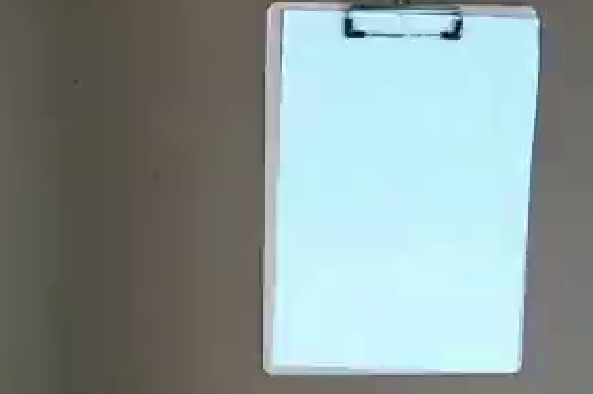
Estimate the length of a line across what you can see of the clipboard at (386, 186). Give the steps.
Actual size ≈ 22.0 cm
Edge pixels: (266, 185), (529, 188)
Apparent size = √((529 - 266)² + (188 - 185)²) = 263 px
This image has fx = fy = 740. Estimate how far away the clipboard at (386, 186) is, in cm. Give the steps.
Depth = focal length · actual size / apparent size = 740 · 22.0 / 263 = 61.9 cm
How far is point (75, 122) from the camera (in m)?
0.605
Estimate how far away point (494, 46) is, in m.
0.603
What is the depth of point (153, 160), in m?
0.608
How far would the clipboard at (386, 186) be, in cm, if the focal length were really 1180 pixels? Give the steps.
Depth = focal length · actual size / apparent size = 1180 · 22.0 / 263 = 98.7 cm
